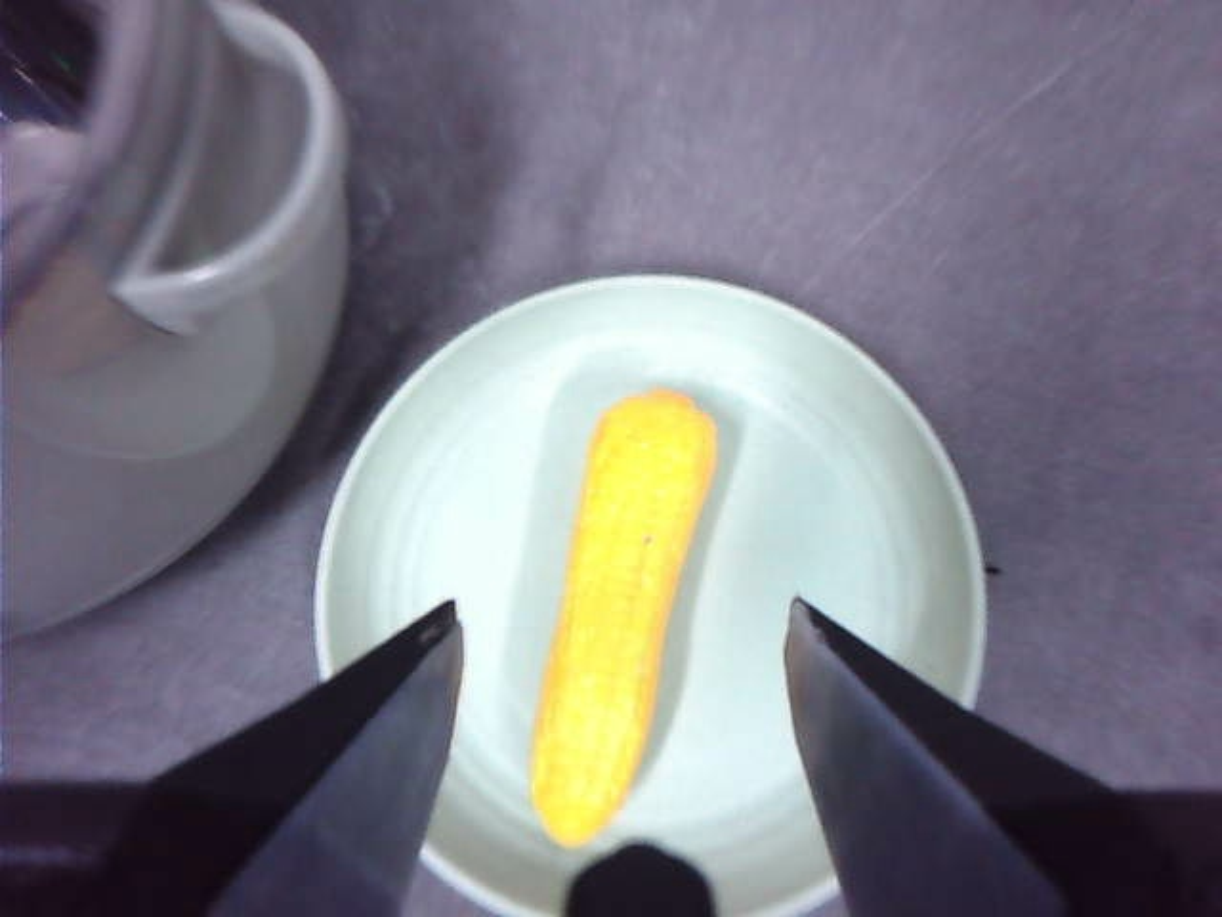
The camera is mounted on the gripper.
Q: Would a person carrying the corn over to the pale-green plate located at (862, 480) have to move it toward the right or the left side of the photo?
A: right
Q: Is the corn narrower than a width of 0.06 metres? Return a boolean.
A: true
